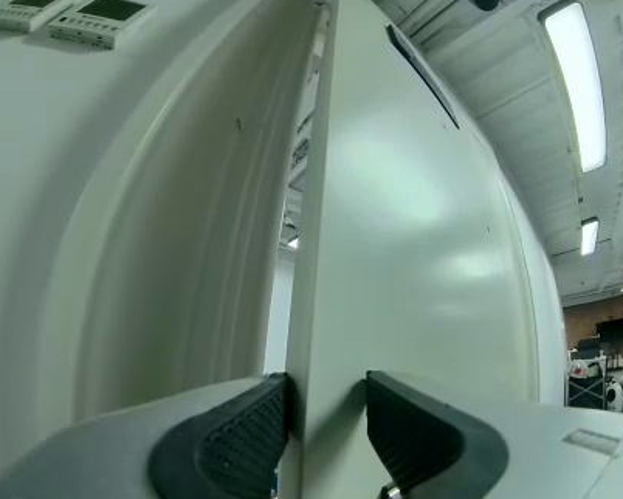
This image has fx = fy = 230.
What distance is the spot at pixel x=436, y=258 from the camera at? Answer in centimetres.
Approximately 15.5 cm
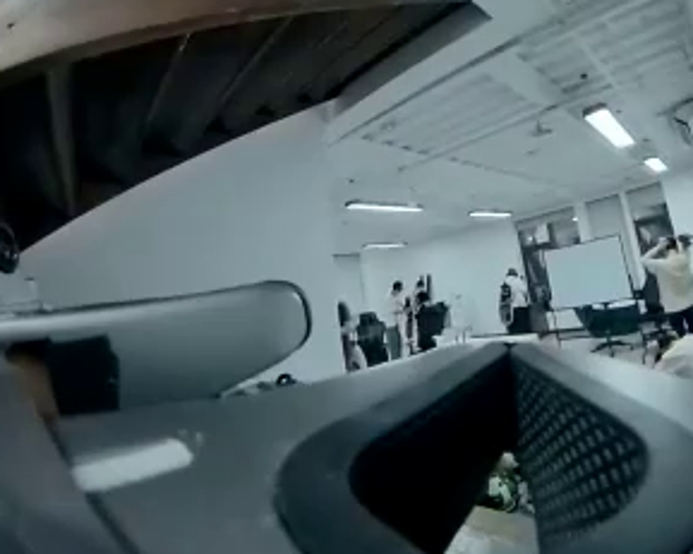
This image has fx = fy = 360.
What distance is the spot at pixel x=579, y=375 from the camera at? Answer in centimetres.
Approximately 8.0 cm
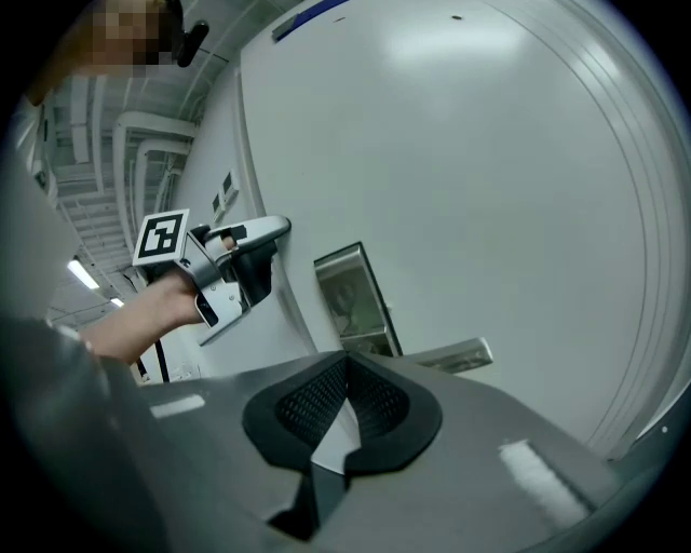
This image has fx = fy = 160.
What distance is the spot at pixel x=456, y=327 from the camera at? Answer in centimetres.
Approximately 15.1 cm
